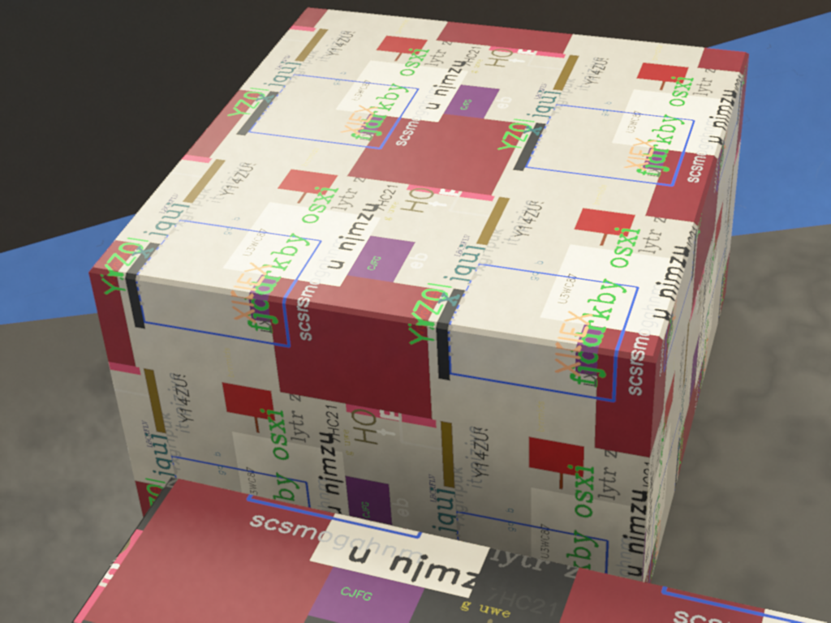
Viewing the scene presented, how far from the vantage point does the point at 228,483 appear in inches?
12.22

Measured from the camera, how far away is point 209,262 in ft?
0.94

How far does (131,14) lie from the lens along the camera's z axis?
0.59 metres

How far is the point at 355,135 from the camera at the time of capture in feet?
1.05

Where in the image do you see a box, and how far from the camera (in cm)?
(438,284), 27.6 cm

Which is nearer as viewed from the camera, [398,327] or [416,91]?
[398,327]

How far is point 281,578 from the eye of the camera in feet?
0.83

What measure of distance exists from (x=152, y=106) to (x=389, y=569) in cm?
39.5

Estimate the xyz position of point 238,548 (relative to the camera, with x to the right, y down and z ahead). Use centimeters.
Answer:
(-3.1, 4.2, 26.0)

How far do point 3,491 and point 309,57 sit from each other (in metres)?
0.12

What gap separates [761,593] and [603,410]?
0.219ft

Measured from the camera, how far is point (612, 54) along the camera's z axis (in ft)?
1.13

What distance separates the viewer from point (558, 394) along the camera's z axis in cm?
26.7

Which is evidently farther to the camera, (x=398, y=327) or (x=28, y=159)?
(x=28, y=159)

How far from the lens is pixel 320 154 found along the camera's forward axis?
1.033 ft

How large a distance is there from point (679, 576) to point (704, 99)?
103 mm

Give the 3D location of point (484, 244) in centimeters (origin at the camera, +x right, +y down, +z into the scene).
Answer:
(1.3, -1.3, 28.5)

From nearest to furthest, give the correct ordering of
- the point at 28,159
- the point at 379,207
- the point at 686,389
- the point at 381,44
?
the point at 379,207
the point at 686,389
the point at 381,44
the point at 28,159
